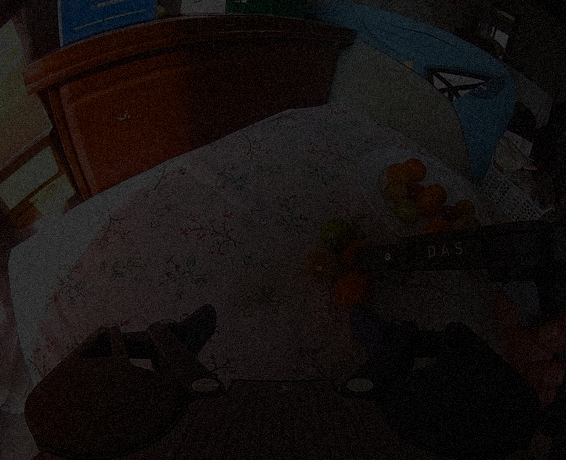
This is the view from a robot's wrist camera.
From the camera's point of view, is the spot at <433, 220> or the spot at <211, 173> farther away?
the spot at <211, 173>
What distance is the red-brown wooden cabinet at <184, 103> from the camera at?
26.4 cm
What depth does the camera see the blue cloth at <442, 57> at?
27.4 cm
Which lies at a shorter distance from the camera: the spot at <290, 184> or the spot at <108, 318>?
the spot at <108, 318>
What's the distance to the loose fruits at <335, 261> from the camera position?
20.4 cm
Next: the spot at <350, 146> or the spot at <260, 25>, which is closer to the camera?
the spot at <260, 25>
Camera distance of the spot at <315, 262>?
20.3 cm
